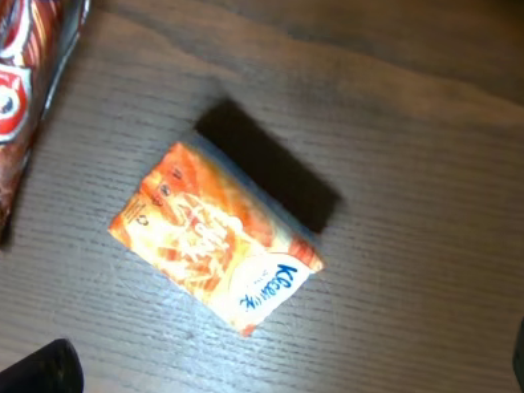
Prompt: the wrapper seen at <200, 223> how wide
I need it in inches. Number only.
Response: 2.8

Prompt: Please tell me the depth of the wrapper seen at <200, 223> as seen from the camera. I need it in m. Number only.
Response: 0.161

